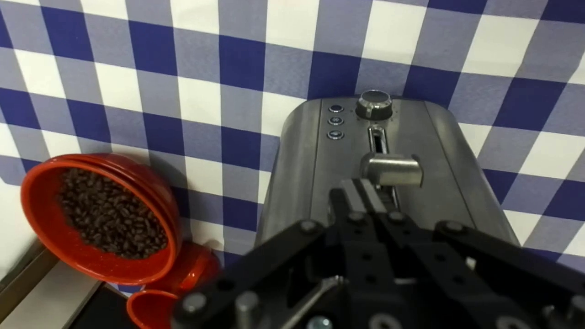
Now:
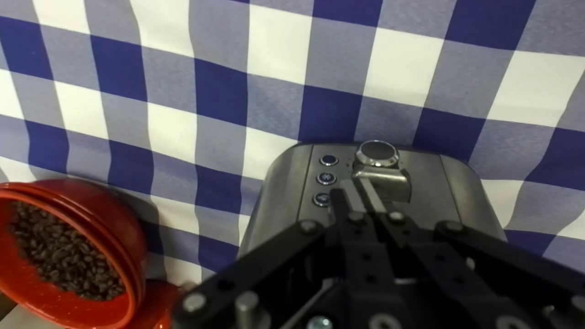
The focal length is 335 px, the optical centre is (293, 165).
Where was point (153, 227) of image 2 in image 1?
[182, 192]
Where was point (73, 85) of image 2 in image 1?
[111, 65]
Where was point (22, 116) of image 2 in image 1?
[64, 95]
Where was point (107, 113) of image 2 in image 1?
[142, 88]
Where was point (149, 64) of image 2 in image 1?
[180, 43]
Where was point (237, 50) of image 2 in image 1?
[257, 25]
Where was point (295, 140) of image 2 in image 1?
[305, 99]
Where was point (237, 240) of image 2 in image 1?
[258, 197]
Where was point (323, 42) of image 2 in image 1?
[328, 15]
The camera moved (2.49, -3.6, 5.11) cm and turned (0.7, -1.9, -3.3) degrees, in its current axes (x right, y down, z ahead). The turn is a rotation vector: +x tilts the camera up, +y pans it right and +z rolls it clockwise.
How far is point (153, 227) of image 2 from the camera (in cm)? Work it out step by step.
Same point in image 1: (182, 192)
Lens distortion: small
Corrected for the turn = (182, 192) rotated by (-0.7, 1.9, 3.3) degrees = (193, 190)
Disparity in x = 193 - 153 = 40 px
Pixels from centre = 193 - 293 = -100 px
Depth = (focal length * move right - pixels from centre * move ahead) / disparity = (335 * 2.49 - (-100) * 5.11) / 40 = (834.15 - (-511)) / 40 = 1345.15 / 40 = 33.6 cm
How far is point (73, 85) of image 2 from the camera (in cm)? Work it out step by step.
Same point in image 1: (111, 65)
Lens distortion: small
Corrected for the turn = (111, 65) rotated by (-0.7, 1.9, 3.3) degrees = (132, 61)
Disparity in x = 132 - 73 = 59 px
Pixels from centre = 132 - 293 = -161 px
Depth = (focal length * move right - pixels from centre * move ahead) / disparity = (335 * 2.49 - (-161) * 5.11) / 59 = (834.15 - (-822.71)) / 59 = 1656.86 / 59 = 28.1 cm
